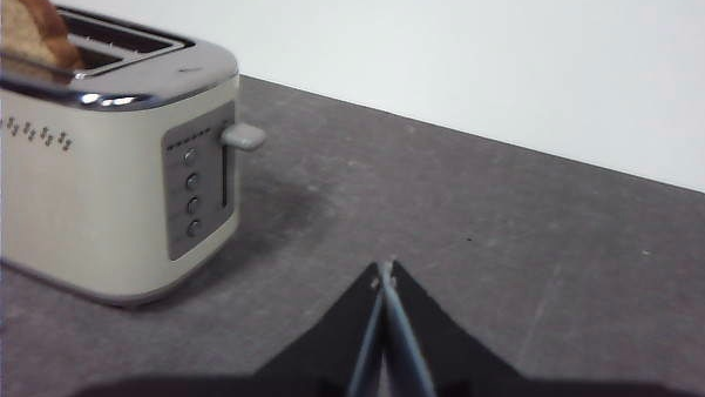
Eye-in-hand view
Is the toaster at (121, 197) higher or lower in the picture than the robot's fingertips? higher
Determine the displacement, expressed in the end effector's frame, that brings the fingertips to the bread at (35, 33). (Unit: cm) left: 23.3, up: 3.1, forward: 26.0
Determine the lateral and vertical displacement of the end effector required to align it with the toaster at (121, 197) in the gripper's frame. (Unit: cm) left: 17.6, down: 7.1
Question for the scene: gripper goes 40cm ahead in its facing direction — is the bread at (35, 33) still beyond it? no
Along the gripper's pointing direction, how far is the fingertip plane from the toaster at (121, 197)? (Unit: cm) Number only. 22.1
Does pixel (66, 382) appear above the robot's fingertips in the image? no
